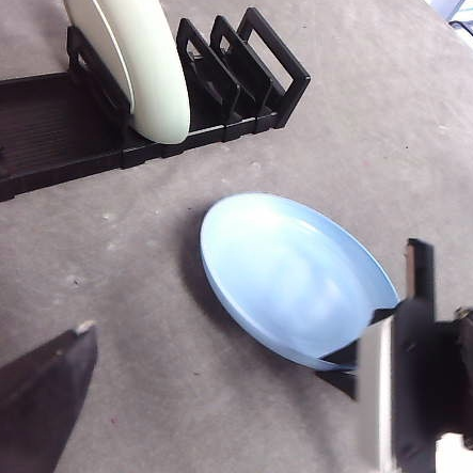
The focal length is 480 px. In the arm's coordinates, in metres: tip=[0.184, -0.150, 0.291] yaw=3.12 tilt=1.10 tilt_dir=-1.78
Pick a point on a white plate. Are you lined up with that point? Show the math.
White plate: at (128, 47)
Going straight down, the gripper lands: below the picture
Offset right in the picture ≈ -0.077 m
Offset up in the picture ≈ 0.261 m
Picture right, in the arm's axes = (cos(yaw), sin(yaw)) = (cos(3.12), sin(3.12)) = (-1.000, 0.022)
Picture up, in the arm's axes = (-sin(yaw), cos(yaw)) = (-0.022, -1.000)
Move = offset right · picture right + offset up · picture up = -0.077 · (-1.000, 0.022) + 0.261 · (-0.022, -1.000) = (0.071, -0.263) m
Goal = tip + move = (0.184, -0.150) + (0.071, -0.263) = (0.255, -0.413) m
Length of the move = √(0.071² + (-0.263)²) = 0.272 m
Lined up (within 0.02 m)? 0.272 ≥ 0.02, so no
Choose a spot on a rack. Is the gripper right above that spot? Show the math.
Rack: at (38, 121)
Going straight down, the gripper lands: below the picture
Offset right in the picture ≈ -0.151 m
Offset up in the picture ≈ 0.307 m
Picture right, in the arm's axes = (cos(yaw), sin(yaw)) = (cos(3.12), sin(3.12)) = (-1.000, 0.022)
Picture up, in the arm's axes = (-sin(yaw), cos(yaw)) = (-0.022, -1.000)
Move = offset right · picture right + offset up · picture up = -0.151 · (-1.000, 0.022) + 0.307 · (-0.022, -1.000) = (0.144, -0.310) m
Goal = tip + move = (0.184, -0.150) + (0.144, -0.310) = (0.328, -0.460) m
Length of the move = √(0.144² + (-0.310)²) = 0.342 m
Lined up (within 0.02 m)? 0.342 ≥ 0.02, so no
